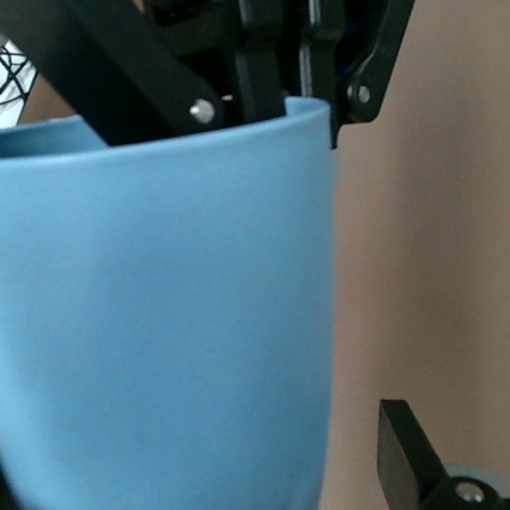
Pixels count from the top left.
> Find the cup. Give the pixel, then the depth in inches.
x=137, y=322, 4 inches
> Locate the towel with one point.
This photo doesn't show any towel.
